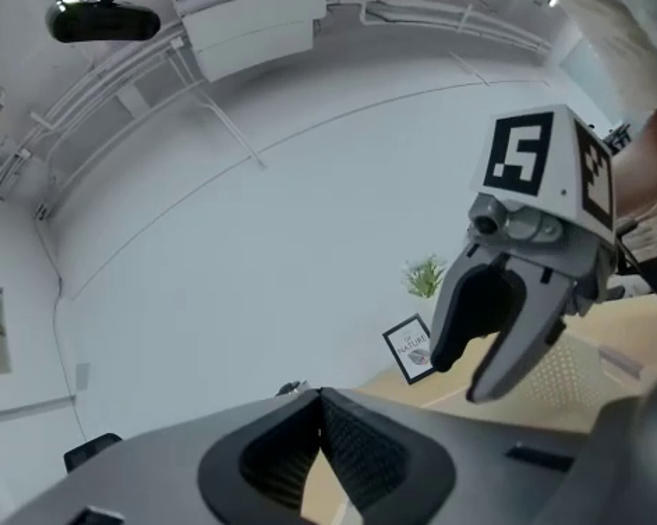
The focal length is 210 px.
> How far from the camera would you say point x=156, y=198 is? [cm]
103.9cm
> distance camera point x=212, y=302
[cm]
91.7cm
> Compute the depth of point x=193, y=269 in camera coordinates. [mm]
952mm
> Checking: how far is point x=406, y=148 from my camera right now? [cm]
122.6cm
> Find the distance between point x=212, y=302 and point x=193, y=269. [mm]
212mm
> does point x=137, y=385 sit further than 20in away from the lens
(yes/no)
yes
